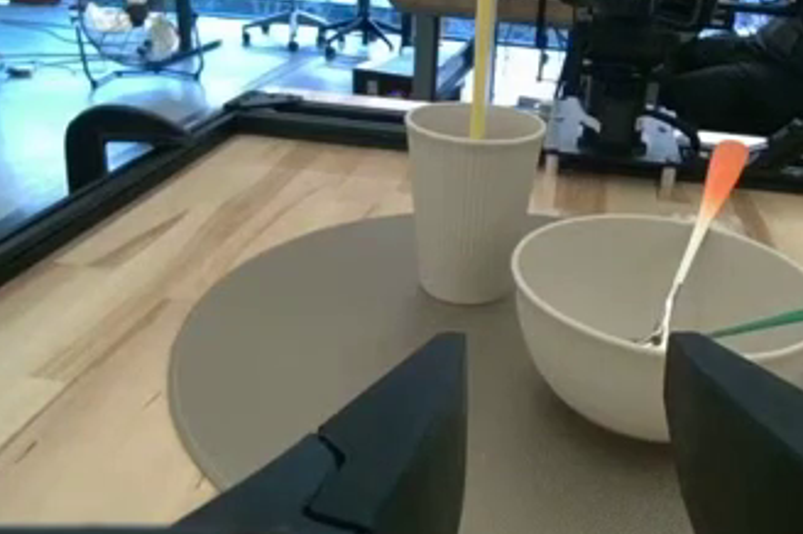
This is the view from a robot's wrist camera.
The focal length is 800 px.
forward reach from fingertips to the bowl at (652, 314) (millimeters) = 308
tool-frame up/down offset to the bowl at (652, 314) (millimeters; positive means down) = 139
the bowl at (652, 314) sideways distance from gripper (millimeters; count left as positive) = -74
